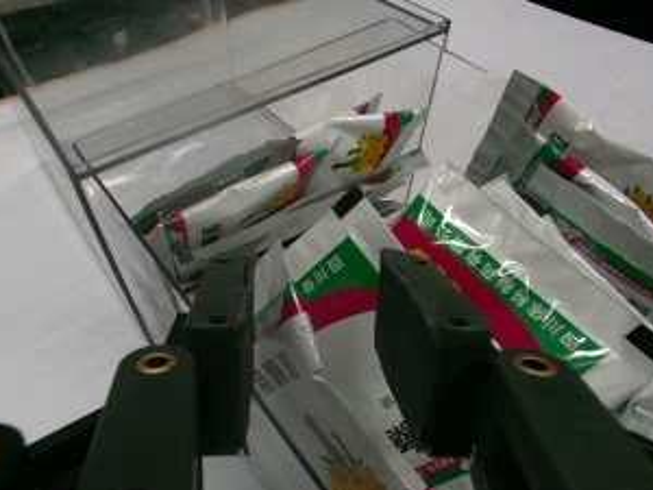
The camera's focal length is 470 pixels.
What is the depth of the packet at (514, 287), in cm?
10.9
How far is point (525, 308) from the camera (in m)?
0.12
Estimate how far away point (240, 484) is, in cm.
18.4
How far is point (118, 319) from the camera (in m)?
0.23
